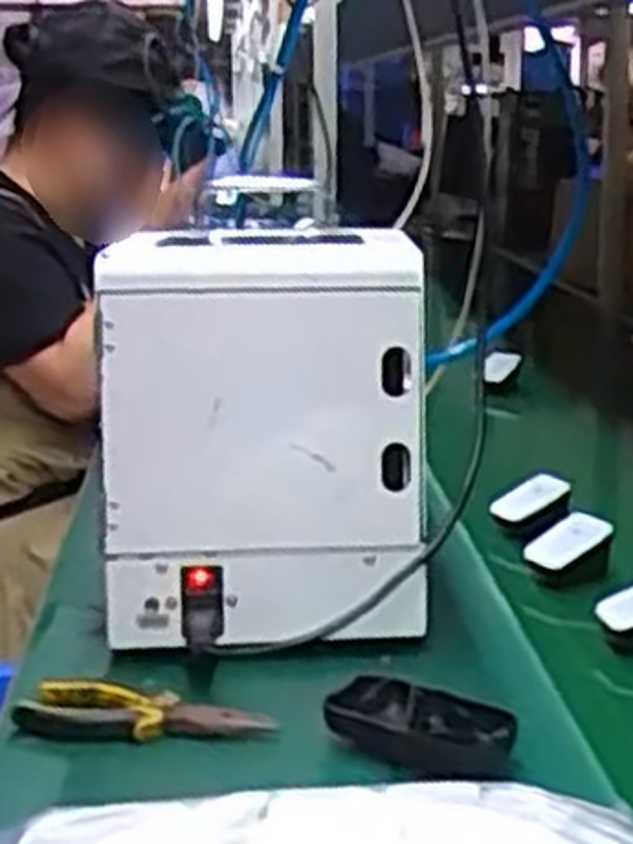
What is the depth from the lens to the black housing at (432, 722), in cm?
74.3
